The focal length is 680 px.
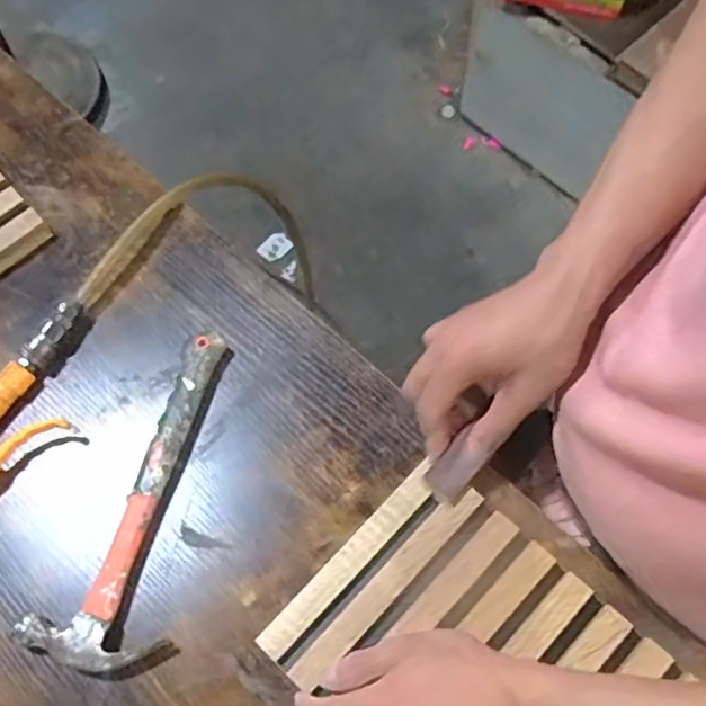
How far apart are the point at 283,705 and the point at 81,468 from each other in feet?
0.78

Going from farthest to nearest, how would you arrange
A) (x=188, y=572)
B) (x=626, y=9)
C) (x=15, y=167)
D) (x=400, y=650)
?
(x=626, y=9) > (x=15, y=167) > (x=188, y=572) > (x=400, y=650)

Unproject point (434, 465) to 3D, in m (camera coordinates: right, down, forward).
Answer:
(0.055, 0.079, 0.465)

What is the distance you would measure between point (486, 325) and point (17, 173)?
0.46 meters

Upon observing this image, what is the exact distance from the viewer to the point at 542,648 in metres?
0.44

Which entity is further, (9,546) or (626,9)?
(626,9)

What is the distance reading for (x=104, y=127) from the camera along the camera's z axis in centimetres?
184.1

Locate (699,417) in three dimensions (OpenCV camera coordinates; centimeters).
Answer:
(15.9, 3.1, 32.4)

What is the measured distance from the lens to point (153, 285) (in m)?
0.58

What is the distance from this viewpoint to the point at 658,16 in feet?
4.98

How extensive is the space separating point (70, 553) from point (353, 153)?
148.7 cm

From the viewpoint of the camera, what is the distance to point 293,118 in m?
1.97

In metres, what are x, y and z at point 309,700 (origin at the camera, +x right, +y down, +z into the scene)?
(-0.028, 0.225, 0.411)

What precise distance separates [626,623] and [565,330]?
199 mm

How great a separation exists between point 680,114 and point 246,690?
0.46 m

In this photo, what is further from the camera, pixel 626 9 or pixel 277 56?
pixel 277 56

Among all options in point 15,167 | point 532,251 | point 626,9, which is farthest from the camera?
point 532,251

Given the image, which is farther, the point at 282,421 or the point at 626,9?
the point at 626,9

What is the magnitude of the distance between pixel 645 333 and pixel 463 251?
1399mm

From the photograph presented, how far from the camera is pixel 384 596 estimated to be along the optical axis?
45.0cm

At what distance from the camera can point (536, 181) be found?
1.80m

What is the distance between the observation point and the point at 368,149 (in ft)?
5.90

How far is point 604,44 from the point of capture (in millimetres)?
1524
